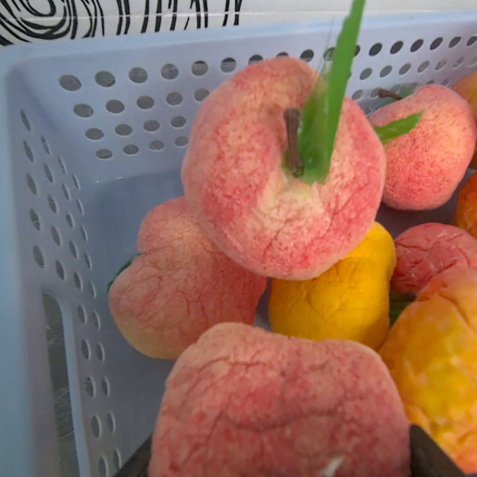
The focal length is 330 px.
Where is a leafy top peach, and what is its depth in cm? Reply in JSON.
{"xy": [282, 183], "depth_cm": 10.4}
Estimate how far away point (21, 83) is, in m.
0.14
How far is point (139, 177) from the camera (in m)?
0.21
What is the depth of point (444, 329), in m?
0.12
